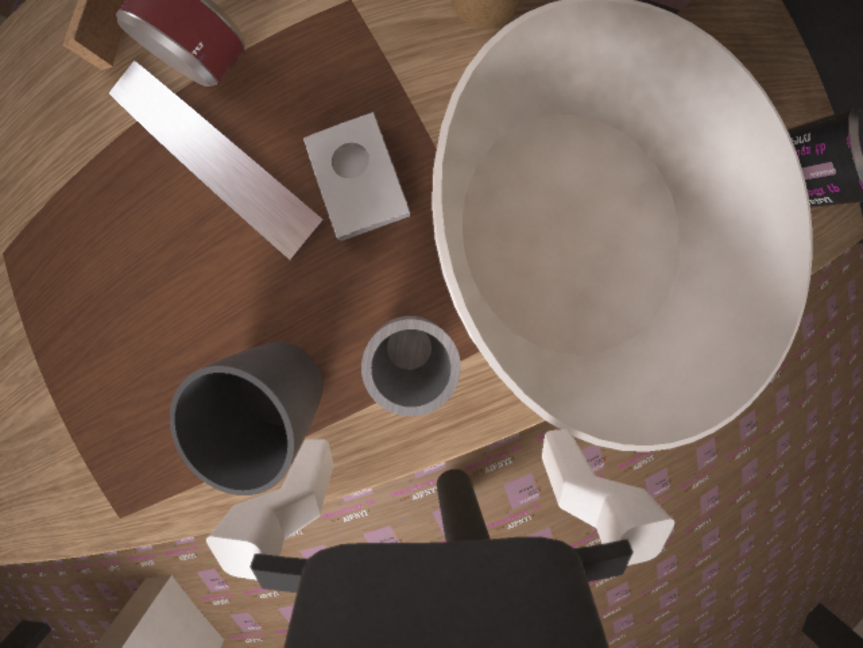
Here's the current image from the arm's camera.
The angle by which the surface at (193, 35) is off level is 56 degrees.
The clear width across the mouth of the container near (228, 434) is 5.5 centimeters.
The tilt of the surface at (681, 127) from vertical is 15 degrees.
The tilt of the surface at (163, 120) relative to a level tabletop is 0 degrees.
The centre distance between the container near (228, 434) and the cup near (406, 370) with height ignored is 8.3 centimeters.
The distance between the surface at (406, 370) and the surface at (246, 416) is 10.1 centimeters.
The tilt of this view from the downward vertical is 8 degrees.
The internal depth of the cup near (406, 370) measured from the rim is 5.4 centimeters.
